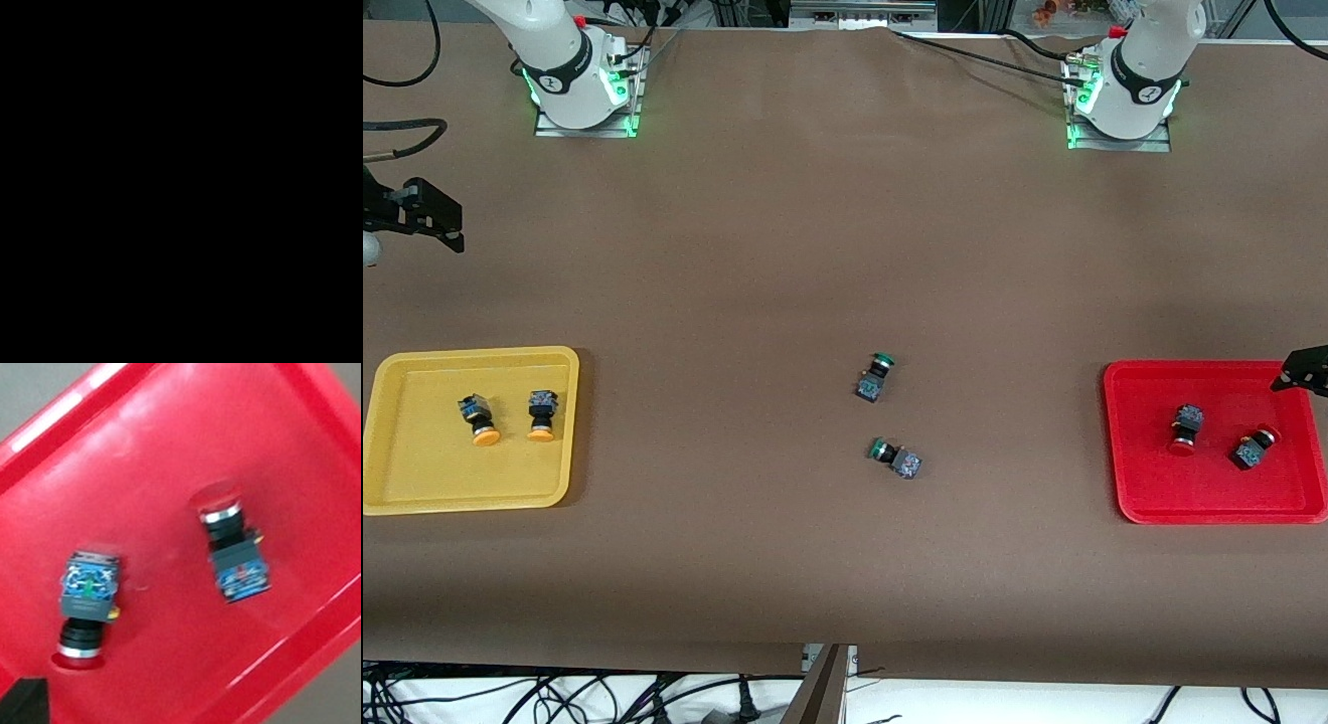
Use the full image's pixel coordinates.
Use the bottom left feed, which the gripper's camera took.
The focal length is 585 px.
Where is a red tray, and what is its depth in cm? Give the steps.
Position in the image: (271, 405)
Edge pixels: (37, 414), (277, 709)
Apparent size = √((277 - 37)² + (709 - 414)²) = 380 px
Physical size ≈ 26.4 cm
Distance from the camera = focal length · physical size / apparent size = 585 · 26.4 / 380 = 40.6 cm
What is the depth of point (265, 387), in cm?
42.2
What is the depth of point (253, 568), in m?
0.403
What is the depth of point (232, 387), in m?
0.418
